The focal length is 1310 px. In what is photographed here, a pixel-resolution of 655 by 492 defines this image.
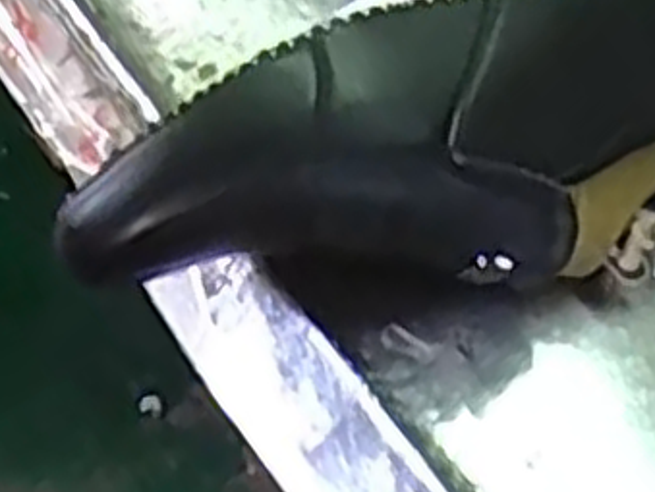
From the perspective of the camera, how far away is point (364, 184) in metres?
0.406

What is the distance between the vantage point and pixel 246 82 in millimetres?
393

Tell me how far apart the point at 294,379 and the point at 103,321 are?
816 millimetres

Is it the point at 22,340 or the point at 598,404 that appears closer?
the point at 598,404

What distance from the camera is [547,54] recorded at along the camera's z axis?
0.439m

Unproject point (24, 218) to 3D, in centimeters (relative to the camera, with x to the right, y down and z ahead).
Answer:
(-31.6, -2.8, 134.7)

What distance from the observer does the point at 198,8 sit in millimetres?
556

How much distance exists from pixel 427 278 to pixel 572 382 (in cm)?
6.2

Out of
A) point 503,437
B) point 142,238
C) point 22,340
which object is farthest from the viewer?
point 22,340

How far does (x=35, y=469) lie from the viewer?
1178mm

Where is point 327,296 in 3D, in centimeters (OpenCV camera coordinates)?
(0.0, 1.8, 45.8)

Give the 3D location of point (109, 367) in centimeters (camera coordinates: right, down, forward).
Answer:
(-20.6, 11.5, 122.7)

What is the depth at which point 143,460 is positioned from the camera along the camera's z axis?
1196 mm

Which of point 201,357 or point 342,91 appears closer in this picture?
point 342,91

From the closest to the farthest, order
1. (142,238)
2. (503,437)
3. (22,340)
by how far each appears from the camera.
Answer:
(142,238), (503,437), (22,340)

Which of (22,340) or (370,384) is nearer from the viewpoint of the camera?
(370,384)

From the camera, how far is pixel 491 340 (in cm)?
45.5

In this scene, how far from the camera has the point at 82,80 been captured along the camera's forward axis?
52.6 cm

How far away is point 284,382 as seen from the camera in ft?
1.474

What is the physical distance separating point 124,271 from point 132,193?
0.024 m

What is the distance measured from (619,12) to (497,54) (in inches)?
2.31

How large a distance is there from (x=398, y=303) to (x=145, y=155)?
119 millimetres

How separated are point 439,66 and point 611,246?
0.297 ft
